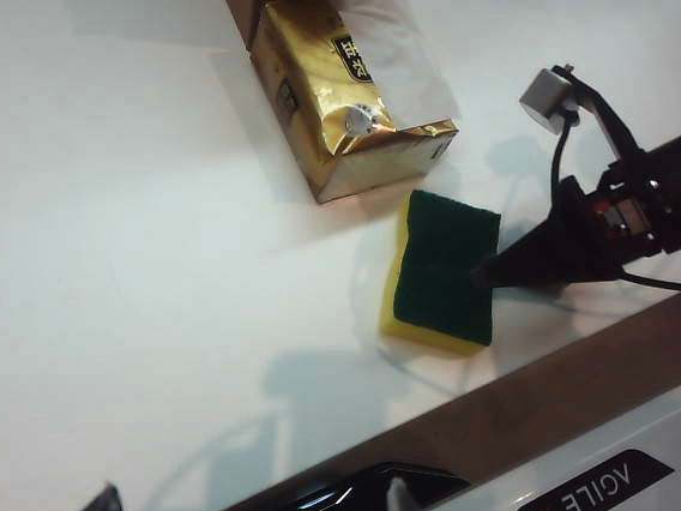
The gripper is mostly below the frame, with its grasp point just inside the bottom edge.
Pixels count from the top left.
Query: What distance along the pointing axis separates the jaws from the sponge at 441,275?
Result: 266 mm
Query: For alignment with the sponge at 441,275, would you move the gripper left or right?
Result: right
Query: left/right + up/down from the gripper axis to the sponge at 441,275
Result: right 98 mm and down 92 mm
